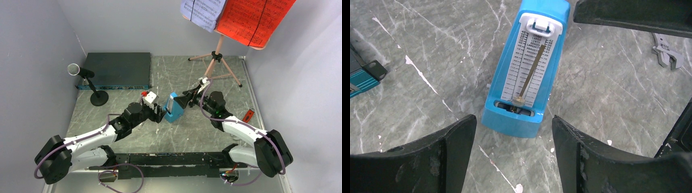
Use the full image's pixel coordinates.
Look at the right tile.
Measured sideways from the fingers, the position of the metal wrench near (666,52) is 346 mm to the right.
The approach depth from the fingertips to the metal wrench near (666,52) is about 260 mm.
